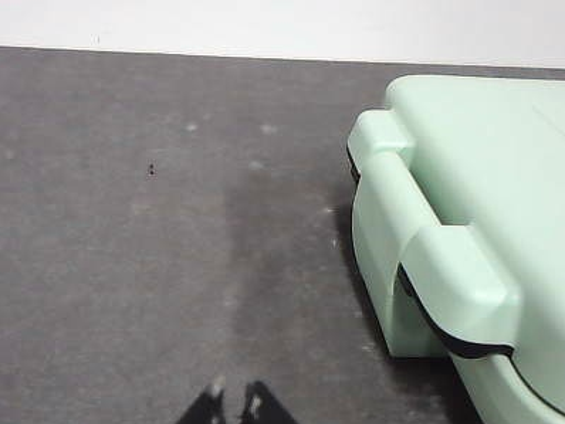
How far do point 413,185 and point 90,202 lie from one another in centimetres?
21.0

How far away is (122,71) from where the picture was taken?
636 mm

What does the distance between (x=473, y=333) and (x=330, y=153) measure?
0.292 metres

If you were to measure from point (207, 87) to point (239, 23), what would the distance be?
112mm

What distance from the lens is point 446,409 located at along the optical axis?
0.929 feet

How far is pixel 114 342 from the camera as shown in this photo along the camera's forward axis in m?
0.298

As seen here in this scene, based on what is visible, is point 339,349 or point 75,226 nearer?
point 339,349

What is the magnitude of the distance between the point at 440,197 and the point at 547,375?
0.342ft

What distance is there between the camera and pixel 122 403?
0.266 metres

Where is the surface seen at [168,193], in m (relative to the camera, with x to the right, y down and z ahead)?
(-0.076, -0.012, 0.428)

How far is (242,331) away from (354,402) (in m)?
0.066

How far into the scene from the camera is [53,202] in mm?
404

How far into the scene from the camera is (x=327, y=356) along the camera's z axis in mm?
305

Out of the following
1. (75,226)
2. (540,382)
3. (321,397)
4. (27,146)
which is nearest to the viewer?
(540,382)

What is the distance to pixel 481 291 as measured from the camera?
0.228m

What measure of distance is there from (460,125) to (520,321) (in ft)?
0.455

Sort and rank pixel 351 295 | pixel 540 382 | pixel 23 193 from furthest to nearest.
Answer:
pixel 23 193 → pixel 351 295 → pixel 540 382

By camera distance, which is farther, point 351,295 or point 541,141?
point 351,295

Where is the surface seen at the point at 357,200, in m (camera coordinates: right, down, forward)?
(0.040, -0.006, 0.354)

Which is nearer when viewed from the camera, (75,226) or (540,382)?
(540,382)

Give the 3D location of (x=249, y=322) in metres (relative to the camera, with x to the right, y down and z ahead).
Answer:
(-0.017, 0.056, 0.321)

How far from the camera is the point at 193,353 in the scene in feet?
0.976

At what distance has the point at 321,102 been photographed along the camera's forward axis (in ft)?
1.975
